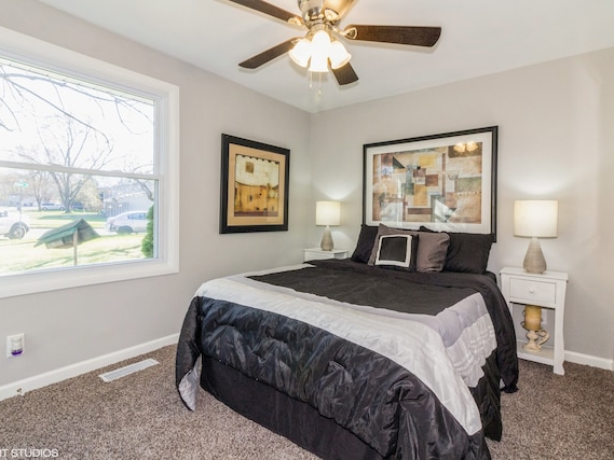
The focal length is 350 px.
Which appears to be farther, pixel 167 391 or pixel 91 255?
pixel 91 255

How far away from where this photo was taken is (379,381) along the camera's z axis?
139cm

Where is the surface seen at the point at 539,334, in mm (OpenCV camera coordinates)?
(1909, 860, 2831)

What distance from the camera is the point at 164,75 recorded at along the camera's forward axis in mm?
2998

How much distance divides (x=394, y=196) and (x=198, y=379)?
2572 mm

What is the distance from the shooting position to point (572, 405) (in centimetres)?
210

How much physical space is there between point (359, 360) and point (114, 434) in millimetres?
1395

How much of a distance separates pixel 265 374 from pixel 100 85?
8.01 ft

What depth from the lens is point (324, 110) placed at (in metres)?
4.36

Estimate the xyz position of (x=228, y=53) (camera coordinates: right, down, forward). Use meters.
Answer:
(-0.66, -1.48, 2.96)

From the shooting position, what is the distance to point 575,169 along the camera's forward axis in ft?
8.97

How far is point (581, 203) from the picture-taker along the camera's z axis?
8.91 feet

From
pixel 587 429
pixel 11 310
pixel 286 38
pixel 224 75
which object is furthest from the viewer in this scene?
pixel 224 75

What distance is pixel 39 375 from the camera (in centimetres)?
239

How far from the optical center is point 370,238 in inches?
133

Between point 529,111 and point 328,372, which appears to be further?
point 529,111

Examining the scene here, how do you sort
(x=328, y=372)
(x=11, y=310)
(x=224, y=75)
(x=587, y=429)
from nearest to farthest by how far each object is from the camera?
1. (x=328, y=372)
2. (x=587, y=429)
3. (x=11, y=310)
4. (x=224, y=75)

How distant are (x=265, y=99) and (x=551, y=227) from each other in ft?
9.88

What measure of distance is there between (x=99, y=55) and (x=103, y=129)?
0.53 meters

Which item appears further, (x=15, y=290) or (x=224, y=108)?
(x=224, y=108)

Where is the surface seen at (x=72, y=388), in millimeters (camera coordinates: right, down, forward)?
(-1541, 1045, 2362)

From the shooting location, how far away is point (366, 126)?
397cm

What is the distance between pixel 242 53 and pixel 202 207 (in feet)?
4.59
